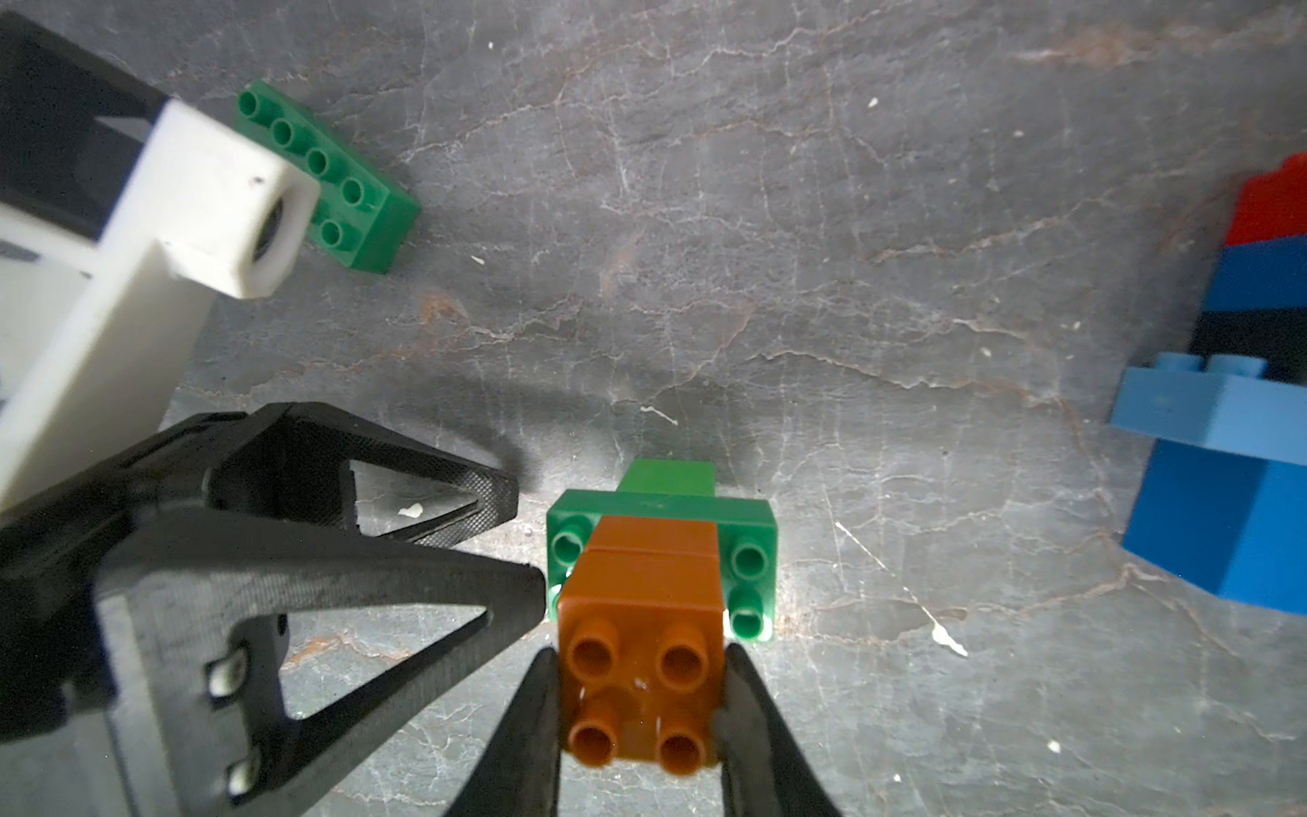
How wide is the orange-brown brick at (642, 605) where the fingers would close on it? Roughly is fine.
About 3 centimeters
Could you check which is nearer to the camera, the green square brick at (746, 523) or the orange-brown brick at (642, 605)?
The orange-brown brick
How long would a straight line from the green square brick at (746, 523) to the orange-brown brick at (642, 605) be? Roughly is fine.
About 5 centimeters
